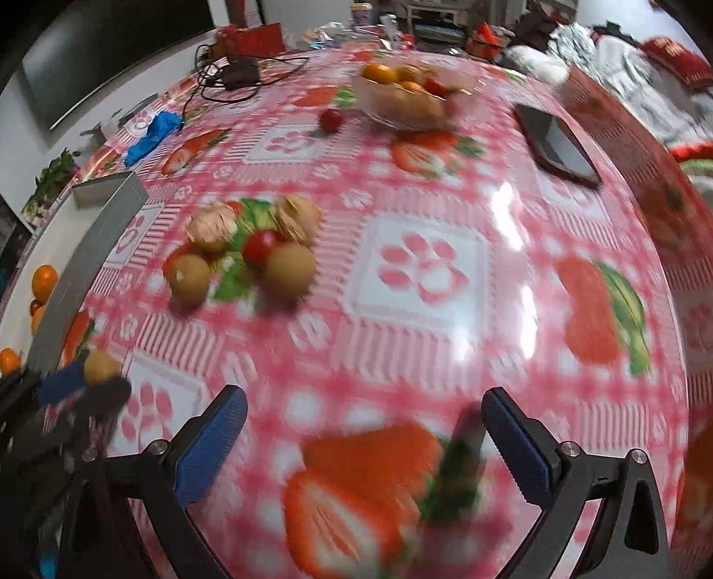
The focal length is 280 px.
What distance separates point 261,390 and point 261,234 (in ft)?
0.26

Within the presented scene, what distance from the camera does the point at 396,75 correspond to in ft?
0.70

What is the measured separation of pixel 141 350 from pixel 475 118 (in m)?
0.35

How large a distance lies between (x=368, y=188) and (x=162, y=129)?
0.34 metres

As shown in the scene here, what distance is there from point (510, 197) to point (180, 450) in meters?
0.23

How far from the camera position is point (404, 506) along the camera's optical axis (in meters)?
0.09

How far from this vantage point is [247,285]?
0.15m

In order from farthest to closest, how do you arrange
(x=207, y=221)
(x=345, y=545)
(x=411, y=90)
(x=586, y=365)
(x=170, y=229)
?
(x=411, y=90), (x=170, y=229), (x=207, y=221), (x=586, y=365), (x=345, y=545)

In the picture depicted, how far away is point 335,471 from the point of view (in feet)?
0.32

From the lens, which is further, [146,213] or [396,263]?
[146,213]

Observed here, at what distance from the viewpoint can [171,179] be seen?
0.22 meters

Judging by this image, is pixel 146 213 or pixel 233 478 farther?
pixel 146 213

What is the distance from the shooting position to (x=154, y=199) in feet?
0.68

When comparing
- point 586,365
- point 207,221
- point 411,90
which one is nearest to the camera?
point 586,365

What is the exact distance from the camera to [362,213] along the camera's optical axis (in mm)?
168

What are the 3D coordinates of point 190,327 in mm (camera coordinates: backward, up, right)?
(-136, -20, -92)

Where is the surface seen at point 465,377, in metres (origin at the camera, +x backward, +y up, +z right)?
(-0.114, -0.039, 0.048)

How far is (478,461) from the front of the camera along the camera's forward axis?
9.4 cm

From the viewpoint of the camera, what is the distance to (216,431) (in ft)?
0.26

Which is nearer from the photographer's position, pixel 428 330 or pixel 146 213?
pixel 428 330

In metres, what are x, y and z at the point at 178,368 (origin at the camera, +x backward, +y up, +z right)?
(-0.124, -0.040, -0.095)

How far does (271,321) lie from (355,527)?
10.3 cm

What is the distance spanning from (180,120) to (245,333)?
394mm
